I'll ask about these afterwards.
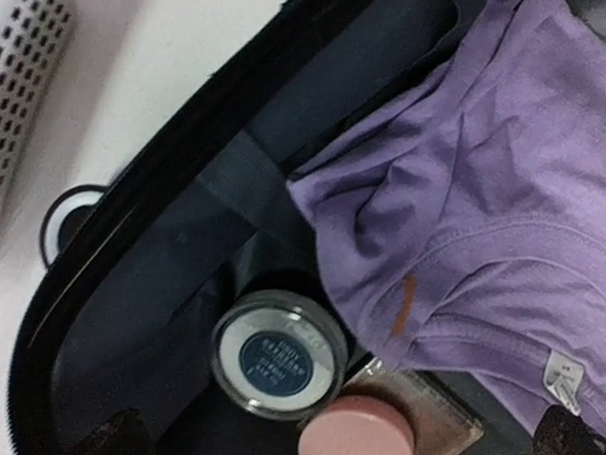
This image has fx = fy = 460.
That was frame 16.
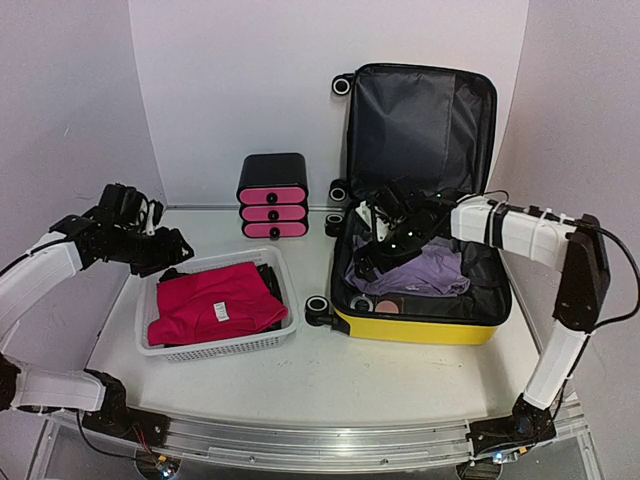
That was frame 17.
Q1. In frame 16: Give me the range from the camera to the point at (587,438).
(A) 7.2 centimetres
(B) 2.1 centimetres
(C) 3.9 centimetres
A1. A

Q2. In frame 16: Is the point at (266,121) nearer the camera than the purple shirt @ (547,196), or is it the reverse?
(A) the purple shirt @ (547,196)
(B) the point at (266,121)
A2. B

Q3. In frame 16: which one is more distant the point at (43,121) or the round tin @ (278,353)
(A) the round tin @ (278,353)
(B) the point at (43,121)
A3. B

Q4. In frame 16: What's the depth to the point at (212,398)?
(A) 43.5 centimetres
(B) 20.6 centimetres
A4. B

